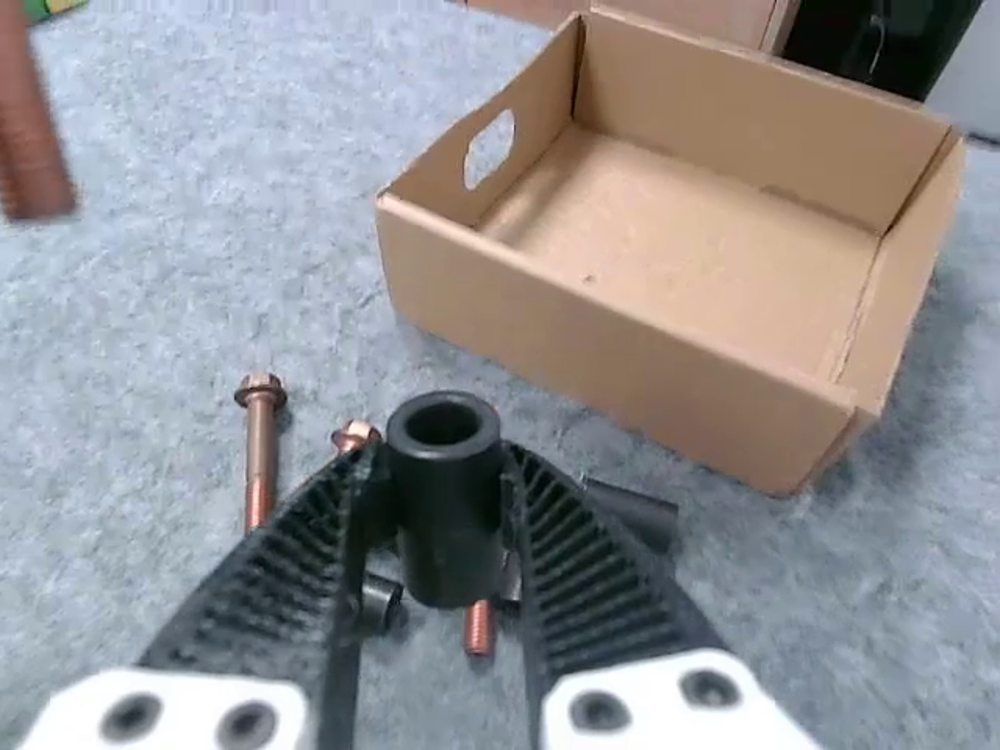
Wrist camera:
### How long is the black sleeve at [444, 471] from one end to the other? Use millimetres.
42 millimetres

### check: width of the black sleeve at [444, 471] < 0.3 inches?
no

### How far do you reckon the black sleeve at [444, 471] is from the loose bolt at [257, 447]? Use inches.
7.0 inches

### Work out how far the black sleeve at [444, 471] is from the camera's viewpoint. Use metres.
0.122 metres

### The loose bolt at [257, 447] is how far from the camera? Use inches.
10.9 inches

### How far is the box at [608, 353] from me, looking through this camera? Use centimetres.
26.1 centimetres

